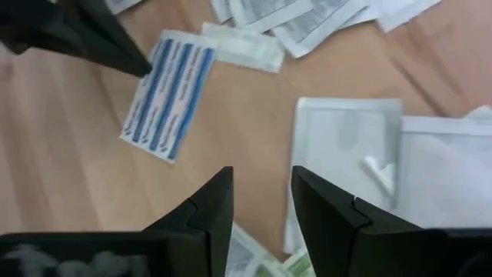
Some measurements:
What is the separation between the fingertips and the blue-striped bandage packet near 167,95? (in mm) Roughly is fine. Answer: 107
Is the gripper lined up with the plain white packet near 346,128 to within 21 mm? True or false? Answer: False
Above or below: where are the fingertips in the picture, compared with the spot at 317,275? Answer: Above
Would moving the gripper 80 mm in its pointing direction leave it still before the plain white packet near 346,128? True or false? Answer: False
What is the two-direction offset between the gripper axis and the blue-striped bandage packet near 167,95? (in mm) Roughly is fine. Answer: 65 left; 22 up
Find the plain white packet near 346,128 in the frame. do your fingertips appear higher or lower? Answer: Lower
